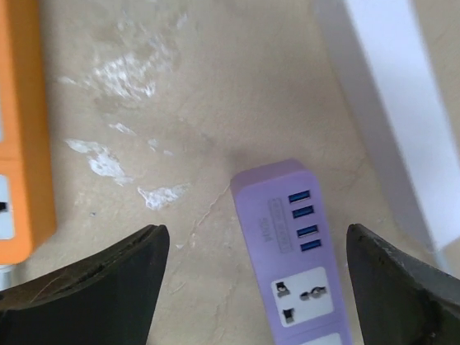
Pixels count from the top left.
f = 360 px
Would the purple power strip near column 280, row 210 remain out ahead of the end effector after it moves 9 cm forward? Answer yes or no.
No.
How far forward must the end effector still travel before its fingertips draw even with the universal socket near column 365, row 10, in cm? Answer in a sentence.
Along the tool axis, the universal socket near column 365, row 10 sits beyond the tool tip by 8.5 cm.
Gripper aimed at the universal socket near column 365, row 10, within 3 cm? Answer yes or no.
No.
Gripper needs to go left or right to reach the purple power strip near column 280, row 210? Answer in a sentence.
With the gripper as reference, the purple power strip near column 280, row 210 sits to the right.
